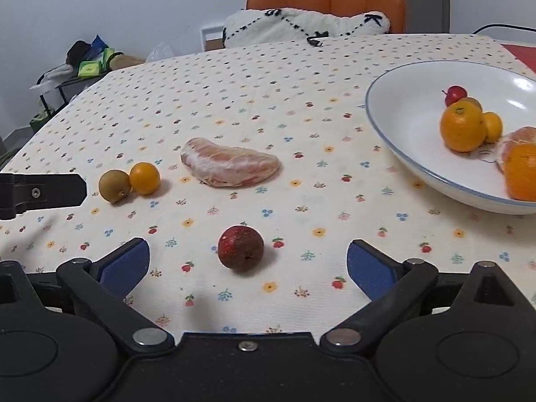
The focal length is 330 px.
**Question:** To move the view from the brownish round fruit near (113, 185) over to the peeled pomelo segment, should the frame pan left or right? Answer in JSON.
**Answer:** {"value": "right"}

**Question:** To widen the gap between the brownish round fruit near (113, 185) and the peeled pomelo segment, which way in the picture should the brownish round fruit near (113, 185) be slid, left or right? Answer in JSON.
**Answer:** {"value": "left"}

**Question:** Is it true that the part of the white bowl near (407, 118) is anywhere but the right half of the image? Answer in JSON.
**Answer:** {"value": "no"}

